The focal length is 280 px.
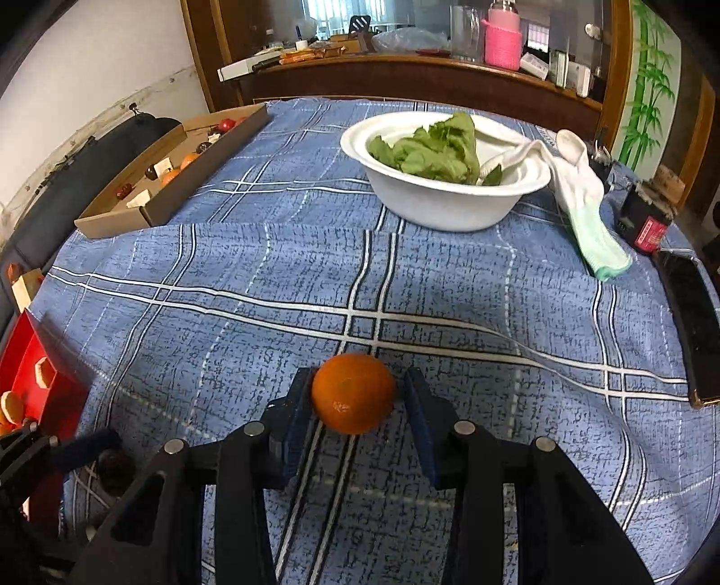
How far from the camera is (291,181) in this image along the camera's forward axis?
237 mm

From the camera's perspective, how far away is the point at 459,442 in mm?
70

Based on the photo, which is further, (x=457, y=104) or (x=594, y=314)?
(x=457, y=104)

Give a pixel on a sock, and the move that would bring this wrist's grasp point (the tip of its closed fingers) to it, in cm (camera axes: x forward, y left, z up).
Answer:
[585,225], offset (1.4, -16.2, 9.2)

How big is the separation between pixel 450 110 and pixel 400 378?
400 mm

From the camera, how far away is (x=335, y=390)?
9.7cm

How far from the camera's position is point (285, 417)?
0.273 feet

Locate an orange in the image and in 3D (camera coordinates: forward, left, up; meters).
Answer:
(353,392), at (0.097, 0.002, -0.032)

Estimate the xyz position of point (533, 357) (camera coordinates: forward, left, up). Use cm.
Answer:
(11.4, -8.6, -2.6)

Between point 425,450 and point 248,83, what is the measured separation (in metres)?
1.10

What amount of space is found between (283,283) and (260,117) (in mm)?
351

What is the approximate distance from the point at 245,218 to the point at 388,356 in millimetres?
162

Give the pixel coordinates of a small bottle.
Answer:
(644, 225)

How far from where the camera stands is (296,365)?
0.429 feet

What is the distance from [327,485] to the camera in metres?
0.10

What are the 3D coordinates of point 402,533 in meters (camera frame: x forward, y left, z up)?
(0.082, -0.018, -0.094)

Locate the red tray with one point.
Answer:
(27, 360)

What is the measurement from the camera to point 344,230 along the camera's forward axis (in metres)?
0.16

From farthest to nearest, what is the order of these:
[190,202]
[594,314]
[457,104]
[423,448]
[457,104] > [190,202] > [594,314] > [423,448]

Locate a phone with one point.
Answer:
(693, 324)

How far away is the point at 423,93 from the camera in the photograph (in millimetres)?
466

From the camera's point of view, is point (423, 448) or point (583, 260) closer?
point (423, 448)
